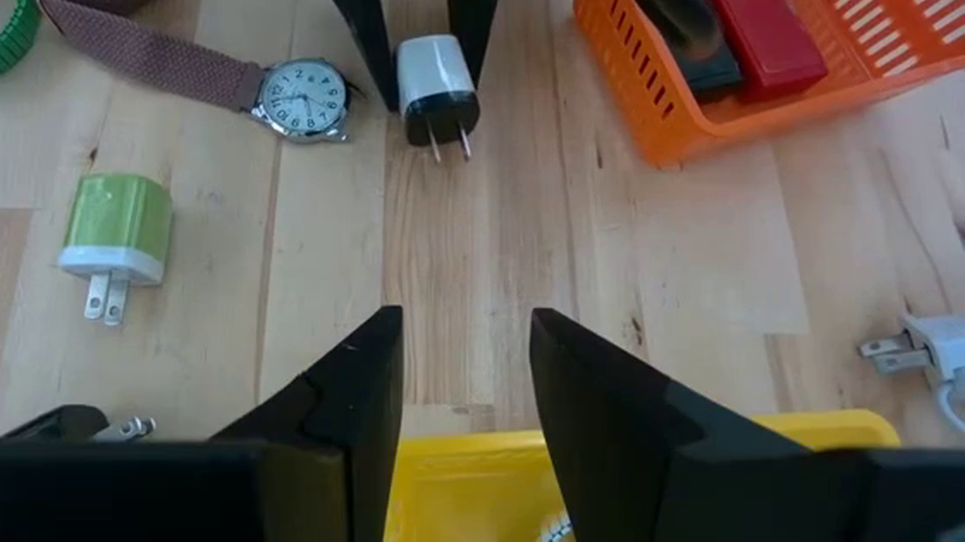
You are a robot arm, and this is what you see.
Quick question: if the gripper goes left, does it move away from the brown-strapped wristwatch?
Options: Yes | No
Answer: No
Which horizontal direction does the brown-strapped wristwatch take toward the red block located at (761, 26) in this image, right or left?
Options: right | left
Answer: right
